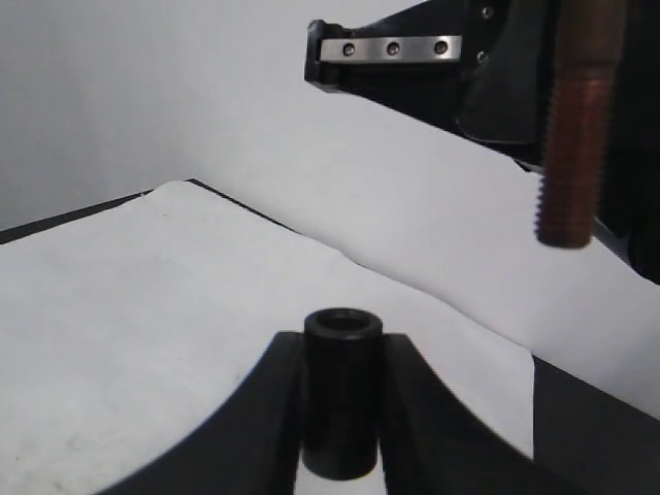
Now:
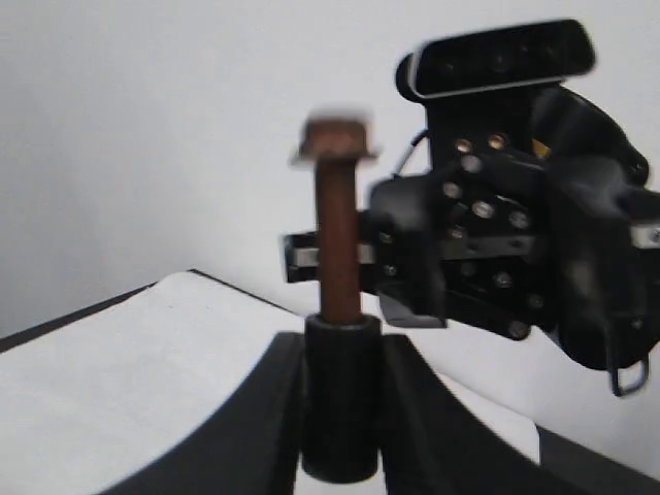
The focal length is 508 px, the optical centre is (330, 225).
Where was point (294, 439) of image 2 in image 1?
on the gripper
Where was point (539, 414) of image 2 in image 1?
[538, 344]
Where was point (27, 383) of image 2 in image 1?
[10, 282]
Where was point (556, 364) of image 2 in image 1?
[562, 297]
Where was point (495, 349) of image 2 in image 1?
[500, 278]
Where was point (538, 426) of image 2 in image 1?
[535, 357]
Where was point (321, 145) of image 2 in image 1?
moved
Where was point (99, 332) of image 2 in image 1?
[89, 236]
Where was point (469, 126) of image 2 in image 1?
moved
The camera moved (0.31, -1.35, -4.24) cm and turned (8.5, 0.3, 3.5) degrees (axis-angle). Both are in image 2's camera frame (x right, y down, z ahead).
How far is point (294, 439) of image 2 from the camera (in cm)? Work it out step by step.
Match in image 1: it moves with the camera, so can't triangulate
Depth by eye ≈ 10.0 cm
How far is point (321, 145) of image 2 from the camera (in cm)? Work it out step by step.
Match in image 1: it moved, so can't triangulate
Depth by eye ≈ 10.4 cm
